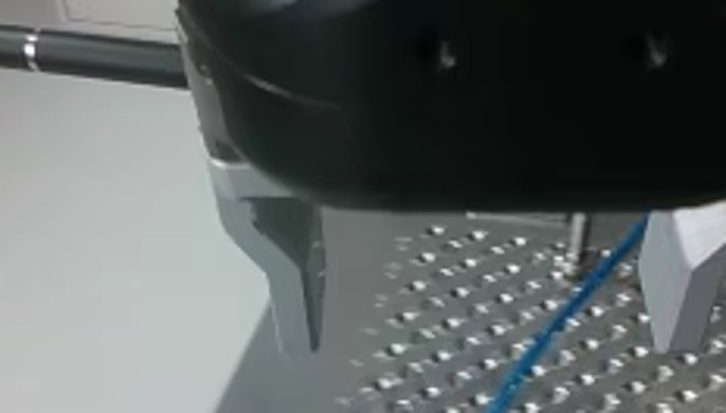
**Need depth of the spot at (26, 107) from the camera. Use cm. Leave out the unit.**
185.3

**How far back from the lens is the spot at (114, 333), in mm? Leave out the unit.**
1401

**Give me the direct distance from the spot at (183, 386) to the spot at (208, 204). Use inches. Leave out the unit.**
14.8

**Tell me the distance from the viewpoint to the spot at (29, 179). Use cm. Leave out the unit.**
168.4

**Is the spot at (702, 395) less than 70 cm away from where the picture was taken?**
yes

